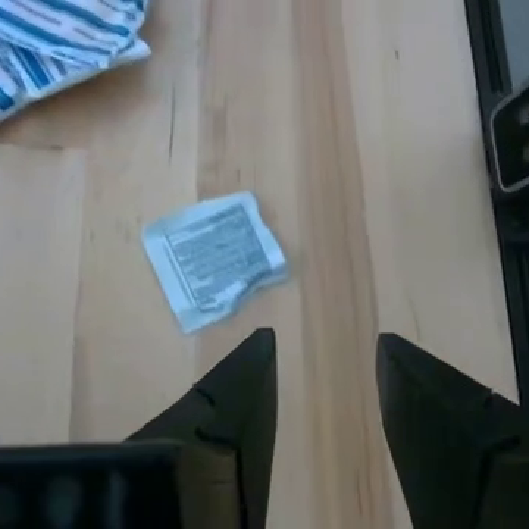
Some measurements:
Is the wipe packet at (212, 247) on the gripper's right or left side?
left
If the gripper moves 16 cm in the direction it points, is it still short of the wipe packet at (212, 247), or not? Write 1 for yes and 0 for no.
0
